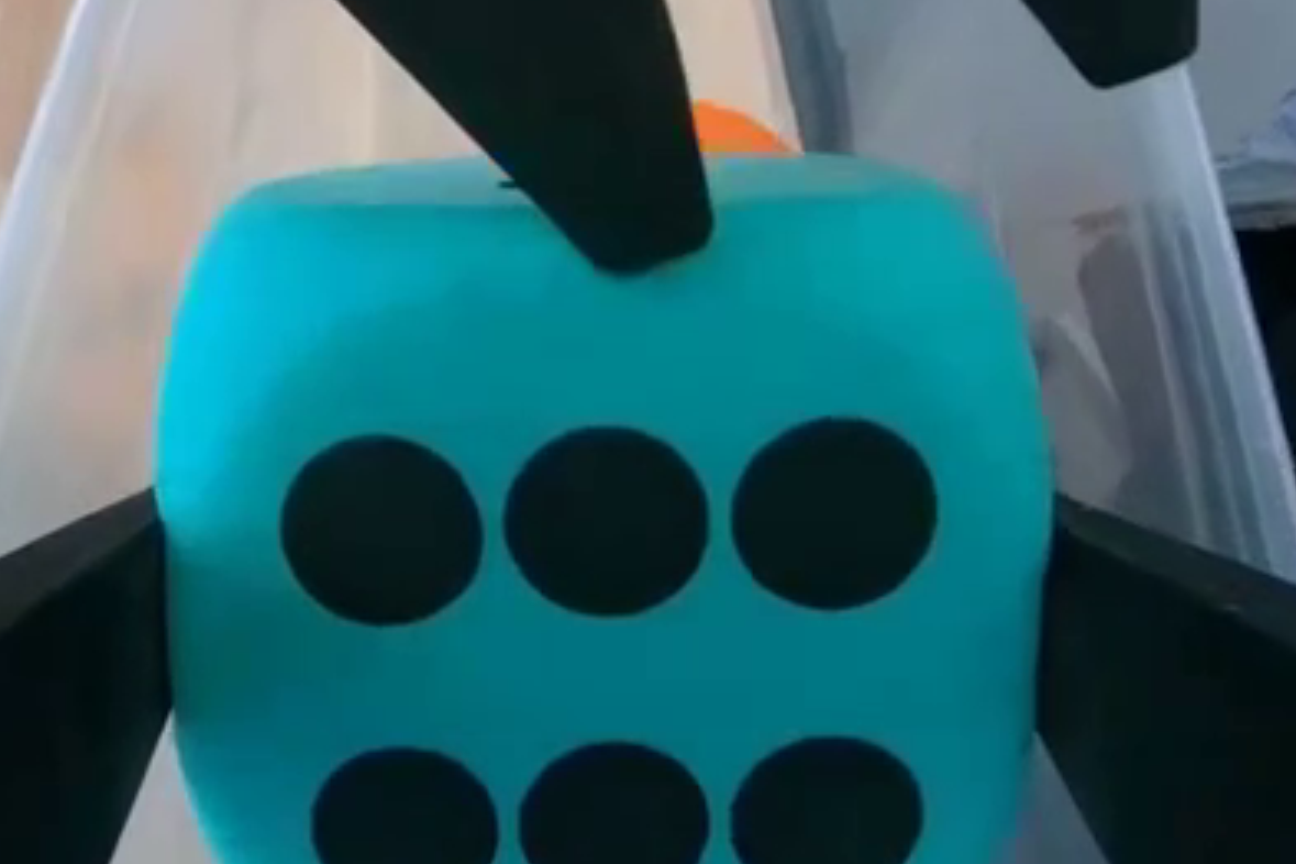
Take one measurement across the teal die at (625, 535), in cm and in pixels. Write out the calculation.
Actual size ≈ 7.6 cm
Endpoints: (169, 535), (1047, 535)
Size in the image = 1047 - 169 = 878 px
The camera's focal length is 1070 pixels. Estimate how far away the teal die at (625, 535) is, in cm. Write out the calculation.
Distance = focal length · actual size / size in the image = 1070 · 7.6 / 878 = 9.3 cm
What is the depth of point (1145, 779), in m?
0.083
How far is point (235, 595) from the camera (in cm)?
9.2
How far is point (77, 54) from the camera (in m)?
0.175
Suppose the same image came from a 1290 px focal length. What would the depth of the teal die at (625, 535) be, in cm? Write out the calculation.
Distance = focal length · actual size / size in the image = 1290 · 7.6 / 878 = 11.2 cm
